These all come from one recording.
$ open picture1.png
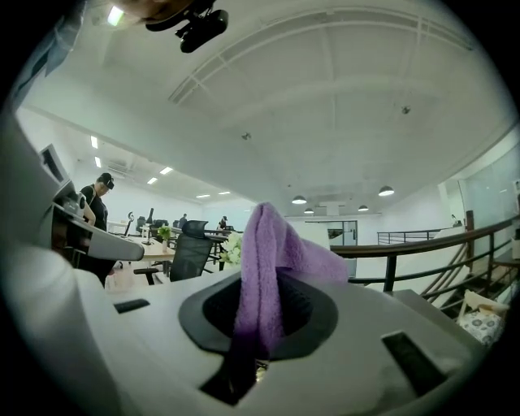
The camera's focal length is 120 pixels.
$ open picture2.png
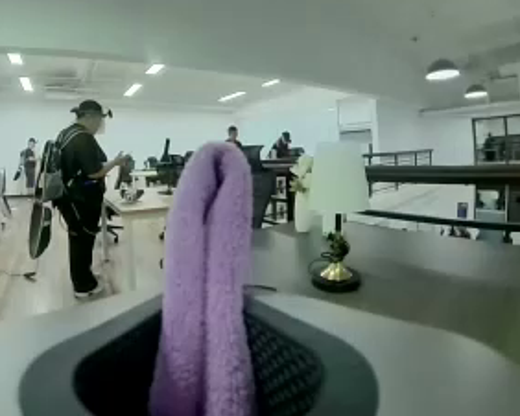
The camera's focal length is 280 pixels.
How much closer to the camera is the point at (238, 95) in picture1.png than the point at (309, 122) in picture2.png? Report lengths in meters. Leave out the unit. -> 4.20
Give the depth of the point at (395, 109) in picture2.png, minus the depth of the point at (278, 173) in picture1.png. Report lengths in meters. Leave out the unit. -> 1.27
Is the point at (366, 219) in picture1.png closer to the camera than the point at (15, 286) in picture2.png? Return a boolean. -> False
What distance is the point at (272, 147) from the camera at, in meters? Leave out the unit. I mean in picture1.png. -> 3.30
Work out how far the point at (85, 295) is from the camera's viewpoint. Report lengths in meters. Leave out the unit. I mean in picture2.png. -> 1.92
